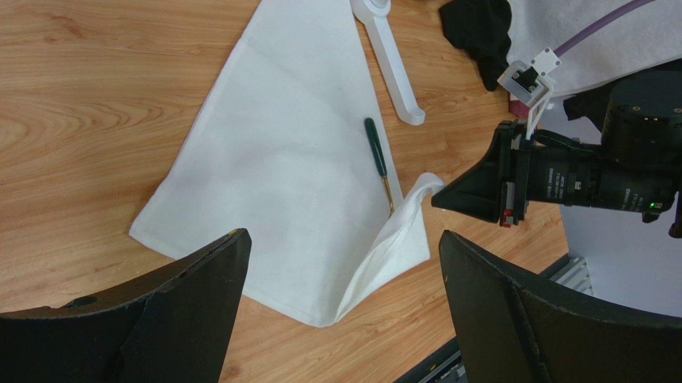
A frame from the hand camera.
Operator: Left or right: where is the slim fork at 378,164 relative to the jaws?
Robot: right
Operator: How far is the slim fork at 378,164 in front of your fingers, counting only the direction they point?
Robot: approx. 26.0cm
